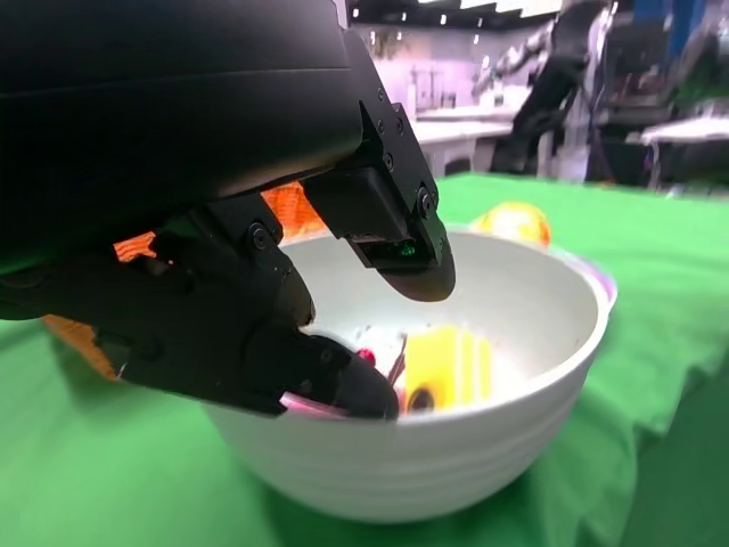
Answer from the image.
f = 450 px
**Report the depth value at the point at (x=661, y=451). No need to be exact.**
Approx. 24 centimeters

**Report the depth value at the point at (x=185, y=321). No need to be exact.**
Approx. 10 centimeters

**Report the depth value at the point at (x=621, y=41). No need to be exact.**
Approx. 277 centimeters

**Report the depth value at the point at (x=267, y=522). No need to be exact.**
Approx. 21 centimeters

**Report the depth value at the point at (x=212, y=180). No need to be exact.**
Approx. 7 centimeters

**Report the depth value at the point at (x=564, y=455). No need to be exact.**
Approx. 23 centimeters

